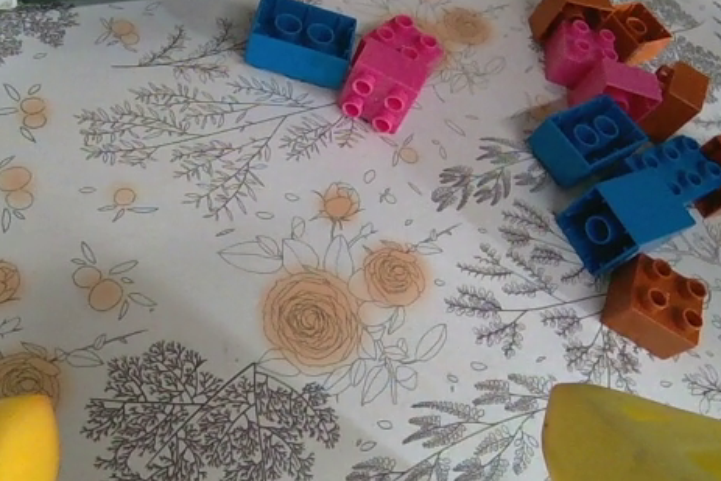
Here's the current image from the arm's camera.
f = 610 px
Going to the orange-brown brick at x=651, y=302 after the blue brick at x=299, y=41, would the gripper head right or left? Answer in JSON.

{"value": "right"}

If this image were shown on a transparent display and viewed from its back, is the orange-brown brick at x=651, y=302 to the right or left of the blue brick at x=299, y=41? Answer in JSON.

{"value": "left"}

